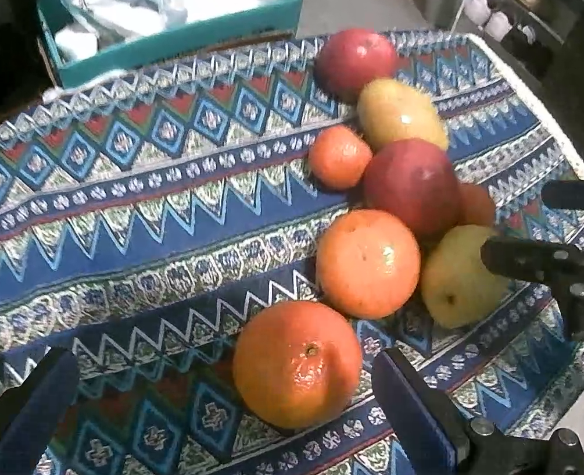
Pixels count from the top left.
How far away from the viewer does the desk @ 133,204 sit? ~22.7 cm
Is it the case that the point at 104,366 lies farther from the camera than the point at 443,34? no
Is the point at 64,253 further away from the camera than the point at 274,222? no
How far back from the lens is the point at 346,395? ~16.1 cm
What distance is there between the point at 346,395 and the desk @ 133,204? ~18.2 cm
